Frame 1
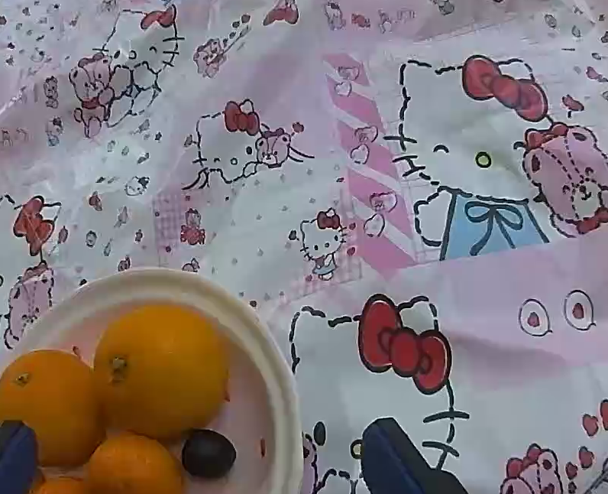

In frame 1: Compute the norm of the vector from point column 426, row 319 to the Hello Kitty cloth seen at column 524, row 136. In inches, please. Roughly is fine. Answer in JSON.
{"answer_in": 4}
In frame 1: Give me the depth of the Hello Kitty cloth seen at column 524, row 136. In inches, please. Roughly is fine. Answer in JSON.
{"answer_in": 9}
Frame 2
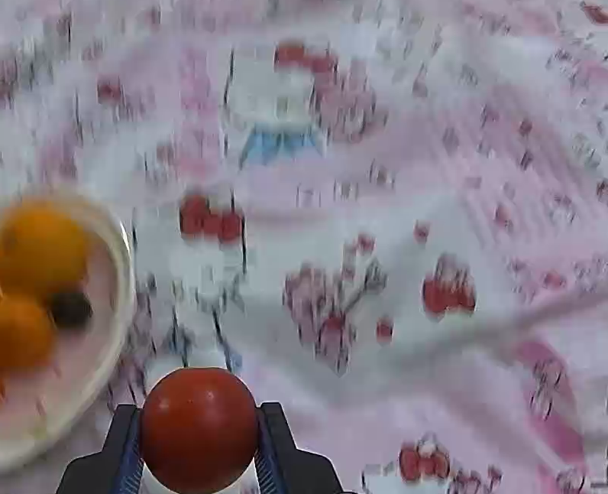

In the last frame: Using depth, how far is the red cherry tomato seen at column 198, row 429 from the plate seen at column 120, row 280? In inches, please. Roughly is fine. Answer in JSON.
{"answer_in": 7}
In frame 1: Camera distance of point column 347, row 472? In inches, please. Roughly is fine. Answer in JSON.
{"answer_in": 7}
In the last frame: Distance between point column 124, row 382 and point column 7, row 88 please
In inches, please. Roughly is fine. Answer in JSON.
{"answer_in": 14}
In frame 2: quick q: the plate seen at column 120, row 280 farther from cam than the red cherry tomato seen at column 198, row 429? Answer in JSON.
{"answer": true}
